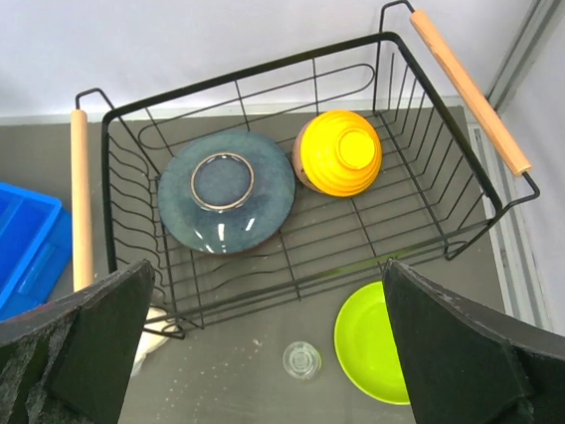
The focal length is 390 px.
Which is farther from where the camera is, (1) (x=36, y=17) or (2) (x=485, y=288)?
(1) (x=36, y=17)

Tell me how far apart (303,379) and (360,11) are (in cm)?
51.0

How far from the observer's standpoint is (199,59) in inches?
25.19

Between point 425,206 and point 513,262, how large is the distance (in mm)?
140

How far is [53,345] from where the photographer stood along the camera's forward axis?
3.17 inches

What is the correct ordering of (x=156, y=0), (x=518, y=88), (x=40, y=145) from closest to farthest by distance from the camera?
(x=156, y=0) < (x=518, y=88) < (x=40, y=145)

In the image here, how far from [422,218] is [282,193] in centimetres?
20.8

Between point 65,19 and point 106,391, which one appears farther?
point 65,19

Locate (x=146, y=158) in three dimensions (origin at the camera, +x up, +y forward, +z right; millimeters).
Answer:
(86, 626, -219)

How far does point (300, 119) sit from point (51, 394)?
0.639m

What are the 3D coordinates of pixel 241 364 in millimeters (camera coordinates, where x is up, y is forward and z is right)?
(-202, 513, -55)

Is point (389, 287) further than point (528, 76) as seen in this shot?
No

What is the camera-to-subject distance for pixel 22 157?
0.715 m

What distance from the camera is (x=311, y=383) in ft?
1.621

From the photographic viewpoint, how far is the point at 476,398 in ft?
0.267

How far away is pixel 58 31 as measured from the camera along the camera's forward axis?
1.977ft

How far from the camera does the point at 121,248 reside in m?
0.609

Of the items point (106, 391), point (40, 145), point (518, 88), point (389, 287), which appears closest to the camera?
point (106, 391)

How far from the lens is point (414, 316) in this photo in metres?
0.117

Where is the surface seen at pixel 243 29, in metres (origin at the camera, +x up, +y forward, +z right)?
(0.276, 0.587, -0.060)

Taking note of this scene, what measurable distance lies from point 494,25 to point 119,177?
2.081 feet

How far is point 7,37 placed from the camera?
61.6 centimetres

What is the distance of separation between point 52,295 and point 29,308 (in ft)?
0.128
